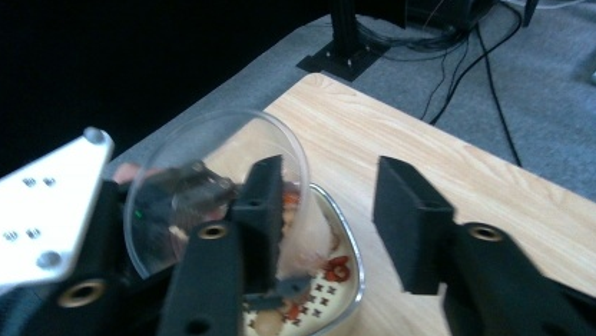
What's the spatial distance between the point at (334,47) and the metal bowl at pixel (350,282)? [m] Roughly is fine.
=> About 1.51 m.
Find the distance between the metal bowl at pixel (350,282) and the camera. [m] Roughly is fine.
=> Around 0.26 m.
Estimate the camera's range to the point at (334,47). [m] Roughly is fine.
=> Depth: 1.59 m.
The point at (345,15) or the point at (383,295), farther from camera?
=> the point at (345,15)
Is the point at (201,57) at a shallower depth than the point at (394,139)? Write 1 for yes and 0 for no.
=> 0
